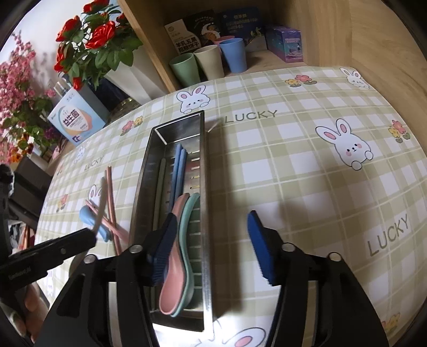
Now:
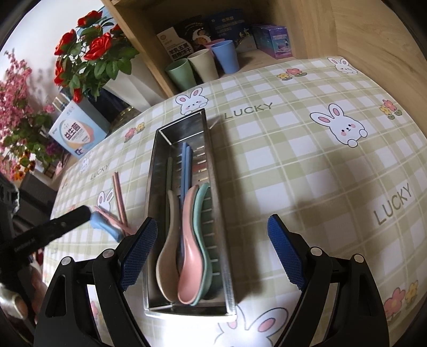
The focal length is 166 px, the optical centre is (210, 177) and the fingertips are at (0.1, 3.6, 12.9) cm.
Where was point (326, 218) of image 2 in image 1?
[317, 244]
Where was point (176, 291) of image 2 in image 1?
[158, 300]
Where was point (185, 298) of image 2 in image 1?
[165, 308]
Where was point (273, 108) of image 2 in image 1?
[277, 116]
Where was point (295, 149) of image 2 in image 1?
[295, 166]
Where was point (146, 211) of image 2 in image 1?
[133, 213]
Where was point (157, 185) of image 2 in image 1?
[147, 186]
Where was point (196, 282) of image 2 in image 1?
[177, 294]
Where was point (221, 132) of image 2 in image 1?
[220, 137]
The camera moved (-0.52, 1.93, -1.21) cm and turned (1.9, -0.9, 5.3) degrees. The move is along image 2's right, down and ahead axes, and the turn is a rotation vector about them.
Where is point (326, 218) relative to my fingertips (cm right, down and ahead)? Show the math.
In image 1: (317, 244)
Lens distortion: too large to triangulate
Estimated depth ≈ 14.2 cm
Right of the camera ≈ 12.5 cm
Down from the camera ≈ 4.4 cm
Offset = (right, down, depth) − fingertips = (12.5, 4.4, 14.2) − (0.1, 3.6, 12.9) = (12.4, 0.8, 1.3) cm
Would closing now pinch that exact spot? no
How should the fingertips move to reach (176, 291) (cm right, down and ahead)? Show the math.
In image 1: (158, 300)
Lens distortion: too large to triangulate
Estimated depth ≈ 14.3 cm
Right of the camera ≈ -3.7 cm
Down from the camera ≈ 12.1 cm
Offset = (right, down, depth) − fingertips = (-3.7, 12.1, 14.3) − (0.1, 3.6, 12.9) = (-3.8, 8.5, 1.4) cm
Would closing now pinch that exact spot? no
